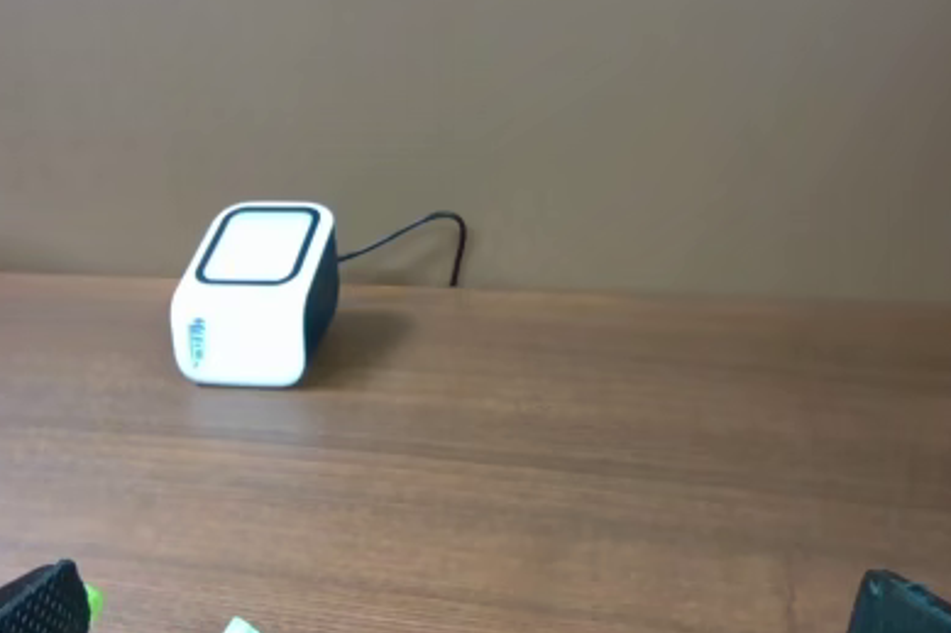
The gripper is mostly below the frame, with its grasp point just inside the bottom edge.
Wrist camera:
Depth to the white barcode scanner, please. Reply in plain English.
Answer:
Roughly 49.2 cm from the viewpoint.
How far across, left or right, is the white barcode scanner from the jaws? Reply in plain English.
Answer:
I'd say 13.4 cm left.
